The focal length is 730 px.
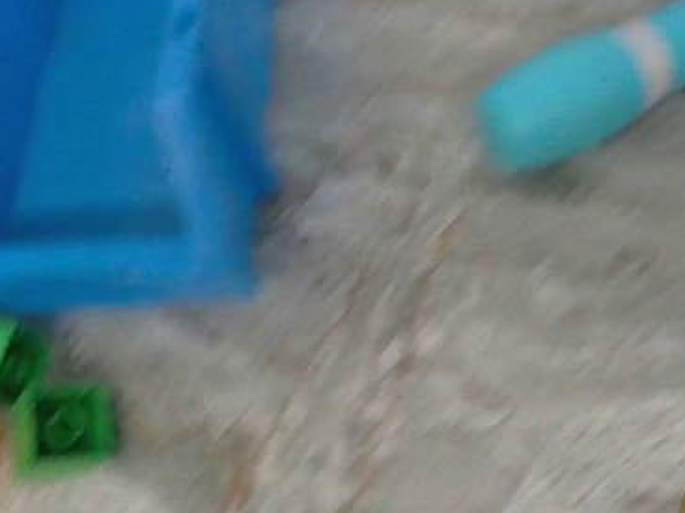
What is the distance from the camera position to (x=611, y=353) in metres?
0.28

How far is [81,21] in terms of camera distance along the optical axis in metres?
0.40

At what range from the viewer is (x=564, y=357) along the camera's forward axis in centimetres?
28.3

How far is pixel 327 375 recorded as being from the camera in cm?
29.8

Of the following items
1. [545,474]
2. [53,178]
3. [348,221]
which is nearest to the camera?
[545,474]

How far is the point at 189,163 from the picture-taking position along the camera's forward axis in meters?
0.24

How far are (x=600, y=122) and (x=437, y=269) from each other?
0.285 feet

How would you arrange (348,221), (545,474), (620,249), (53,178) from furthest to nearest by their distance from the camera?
1. (53,178)
2. (348,221)
3. (620,249)
4. (545,474)

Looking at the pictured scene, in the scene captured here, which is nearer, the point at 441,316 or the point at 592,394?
the point at 592,394

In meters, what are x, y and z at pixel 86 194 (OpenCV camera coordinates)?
(-0.125, -0.030, 0.353)

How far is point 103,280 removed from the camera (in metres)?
0.28

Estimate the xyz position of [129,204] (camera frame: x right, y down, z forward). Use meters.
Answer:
(-0.102, -0.025, 0.346)

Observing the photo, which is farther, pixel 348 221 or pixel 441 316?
pixel 348 221

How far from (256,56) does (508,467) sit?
21.3cm

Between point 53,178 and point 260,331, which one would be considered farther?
point 53,178

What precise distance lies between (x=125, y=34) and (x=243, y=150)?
0.462 ft

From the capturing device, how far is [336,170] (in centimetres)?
33.6

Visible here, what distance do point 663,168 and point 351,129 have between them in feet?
0.45

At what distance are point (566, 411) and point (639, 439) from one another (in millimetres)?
27

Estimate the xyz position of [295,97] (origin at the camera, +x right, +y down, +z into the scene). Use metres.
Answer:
(-0.023, -0.078, 0.357)

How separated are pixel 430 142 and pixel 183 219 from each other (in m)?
0.12

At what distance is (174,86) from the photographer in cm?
22.9

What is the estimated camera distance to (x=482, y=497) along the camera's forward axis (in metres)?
0.27
